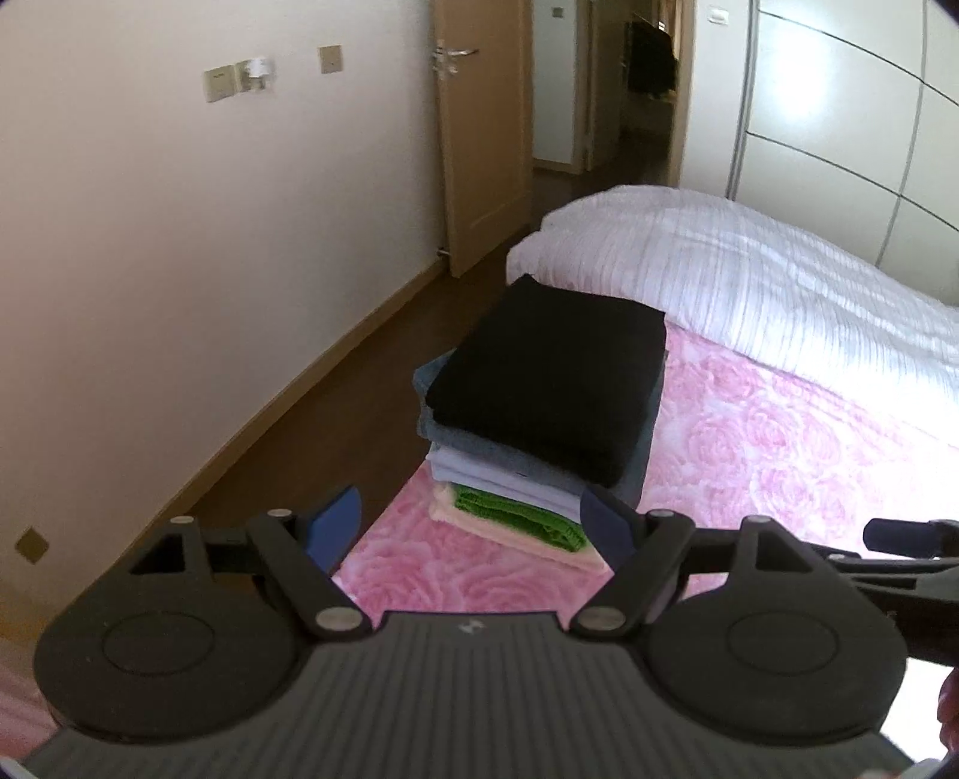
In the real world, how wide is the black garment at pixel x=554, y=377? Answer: ~20.6 centimetres.
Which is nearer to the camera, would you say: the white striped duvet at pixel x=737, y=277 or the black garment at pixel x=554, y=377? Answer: The black garment.
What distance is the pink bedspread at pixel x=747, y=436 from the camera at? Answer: ~64.2 centimetres.
